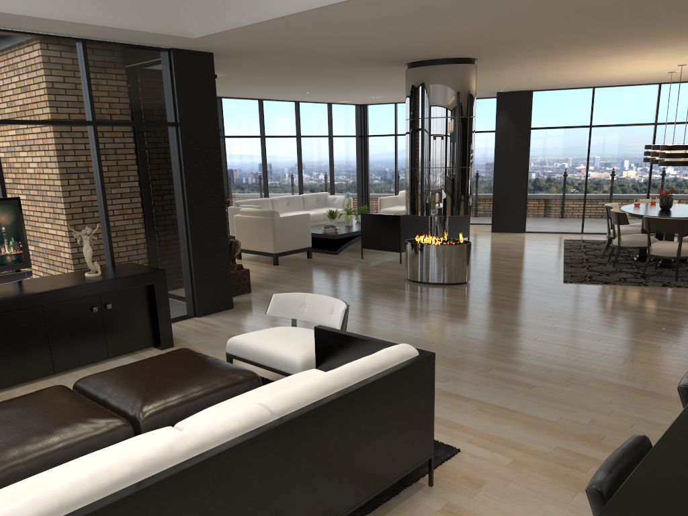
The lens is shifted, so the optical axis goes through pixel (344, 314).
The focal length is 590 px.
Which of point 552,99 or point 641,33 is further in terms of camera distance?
point 552,99

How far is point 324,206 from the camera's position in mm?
12905

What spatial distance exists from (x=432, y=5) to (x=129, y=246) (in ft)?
11.6

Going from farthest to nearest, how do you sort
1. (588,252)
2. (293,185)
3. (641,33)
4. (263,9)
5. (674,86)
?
1. (293,185)
2. (674,86)
3. (588,252)
4. (641,33)
5. (263,9)

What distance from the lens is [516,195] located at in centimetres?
1192

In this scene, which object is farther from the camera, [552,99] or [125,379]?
[552,99]

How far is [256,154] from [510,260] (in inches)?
218

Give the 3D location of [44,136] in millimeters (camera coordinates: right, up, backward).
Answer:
(-2602, 1545, -5145)

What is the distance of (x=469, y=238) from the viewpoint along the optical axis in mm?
11615

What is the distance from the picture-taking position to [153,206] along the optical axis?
602cm

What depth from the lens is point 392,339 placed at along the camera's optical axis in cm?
558

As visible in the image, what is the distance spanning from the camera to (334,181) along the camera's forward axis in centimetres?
1357

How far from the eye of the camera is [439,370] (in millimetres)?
4776

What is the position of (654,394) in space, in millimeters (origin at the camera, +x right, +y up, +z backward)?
(2205, -563, -4218)

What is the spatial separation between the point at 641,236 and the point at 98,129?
7.11 m

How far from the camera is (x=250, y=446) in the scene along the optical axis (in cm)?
213

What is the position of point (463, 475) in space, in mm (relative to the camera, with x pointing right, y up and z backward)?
(652, -878, -3245)

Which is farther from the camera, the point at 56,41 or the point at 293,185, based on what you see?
the point at 293,185

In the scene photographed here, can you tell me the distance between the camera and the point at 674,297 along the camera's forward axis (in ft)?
22.2

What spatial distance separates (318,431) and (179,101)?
4659 mm

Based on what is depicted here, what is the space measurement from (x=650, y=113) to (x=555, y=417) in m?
9.20

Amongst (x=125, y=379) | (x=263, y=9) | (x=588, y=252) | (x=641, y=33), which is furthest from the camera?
(x=588, y=252)

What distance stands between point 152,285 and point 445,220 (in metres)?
3.96
